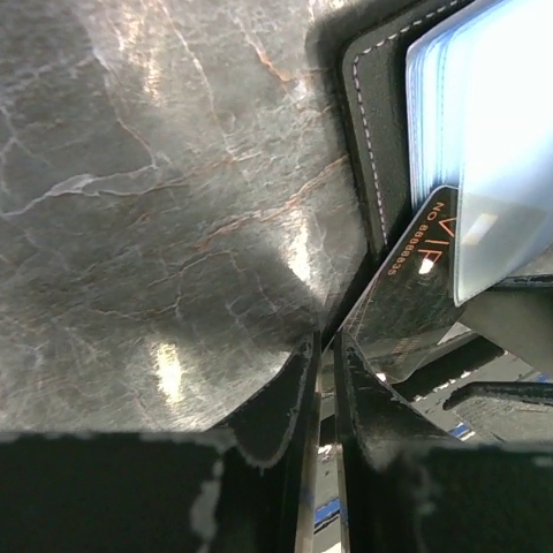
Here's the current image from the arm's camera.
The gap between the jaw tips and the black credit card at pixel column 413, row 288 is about 3 cm.
